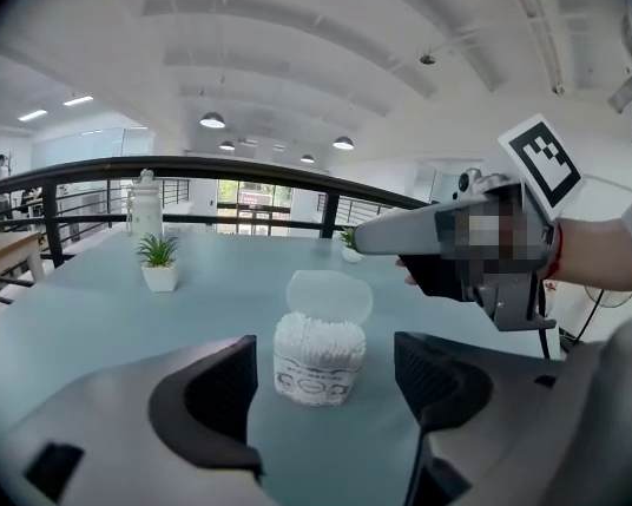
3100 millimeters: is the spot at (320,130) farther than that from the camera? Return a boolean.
true
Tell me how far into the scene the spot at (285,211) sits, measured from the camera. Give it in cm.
666.2 centimeters
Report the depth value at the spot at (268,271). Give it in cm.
38.6 centimeters
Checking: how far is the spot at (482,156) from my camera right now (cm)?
230.1 centimeters
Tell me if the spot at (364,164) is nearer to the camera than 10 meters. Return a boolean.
true
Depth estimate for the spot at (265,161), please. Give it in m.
5.825 meters
